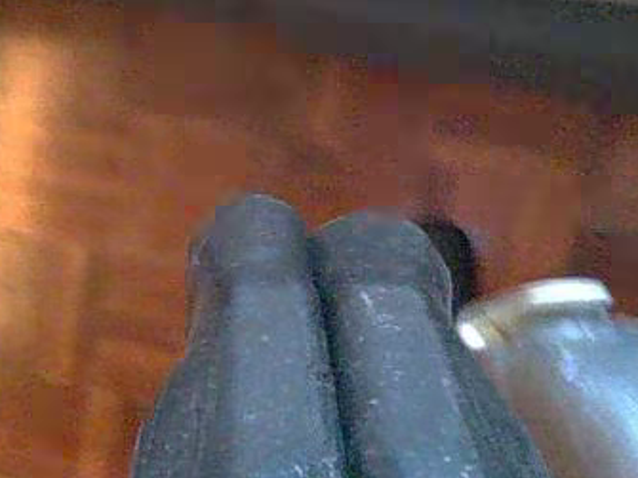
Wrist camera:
Q: Can you tell me whether pixel x=398, y=286 or pixel x=99, y=307 is closer to the camera?
A: Pixel x=398, y=286 is closest.
Q: what depth is pixel x=332, y=174 at
A: I'd estimate 66.9 centimeters.
Q: I need to know: is pixel x=418, y=166 over 100 centimeters from the camera? Write 1 for yes and 0 for no.
A: 0
Q: If you measured straight from pixel x=187, y=446 to pixel x=355, y=136 with a ruler, what would you get?
A: roughly 61.4 centimeters
Q: how far apart pixel x=418, y=166 and pixel x=99, y=307
A: Straight line: 31.7 centimeters.
